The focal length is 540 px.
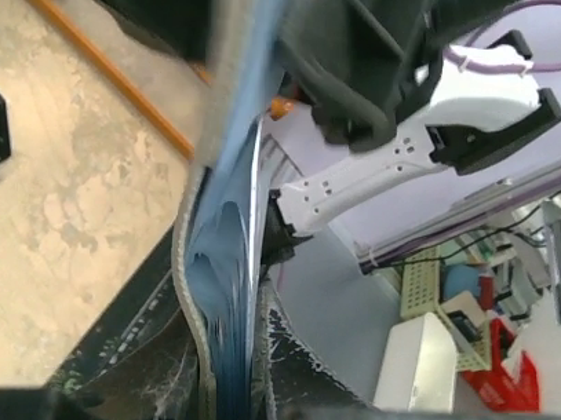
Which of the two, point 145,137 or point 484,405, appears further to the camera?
point 484,405

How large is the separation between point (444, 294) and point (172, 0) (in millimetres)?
1098

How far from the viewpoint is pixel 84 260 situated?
59.3 cm

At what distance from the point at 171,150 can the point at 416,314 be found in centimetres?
55.8

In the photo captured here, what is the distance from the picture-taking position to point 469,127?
0.536 m

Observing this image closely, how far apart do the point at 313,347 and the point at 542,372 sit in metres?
3.007

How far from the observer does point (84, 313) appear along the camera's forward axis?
568 millimetres

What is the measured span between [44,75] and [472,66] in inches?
19.99

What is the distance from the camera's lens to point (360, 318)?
3.123ft

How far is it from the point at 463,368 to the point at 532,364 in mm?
2625

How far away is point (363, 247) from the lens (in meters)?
1.039

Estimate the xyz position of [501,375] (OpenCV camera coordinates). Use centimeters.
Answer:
(123.7, 92.8, 302.6)

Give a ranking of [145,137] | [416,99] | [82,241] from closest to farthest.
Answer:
1. [416,99]
2. [82,241]
3. [145,137]

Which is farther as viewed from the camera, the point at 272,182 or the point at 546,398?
the point at 546,398

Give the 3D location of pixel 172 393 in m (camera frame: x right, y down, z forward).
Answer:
(-0.015, 0.026, 0.076)

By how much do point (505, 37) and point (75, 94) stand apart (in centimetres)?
50.7

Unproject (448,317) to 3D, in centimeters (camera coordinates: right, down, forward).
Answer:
(31.9, 20.4, 102.4)

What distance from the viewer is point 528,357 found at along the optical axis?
10.893 ft

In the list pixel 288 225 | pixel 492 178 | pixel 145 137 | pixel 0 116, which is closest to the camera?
pixel 0 116

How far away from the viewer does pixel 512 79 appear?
1.489 ft

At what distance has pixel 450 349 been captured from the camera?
968 mm

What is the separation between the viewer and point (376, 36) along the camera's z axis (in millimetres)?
156

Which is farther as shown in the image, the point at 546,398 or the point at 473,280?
the point at 546,398
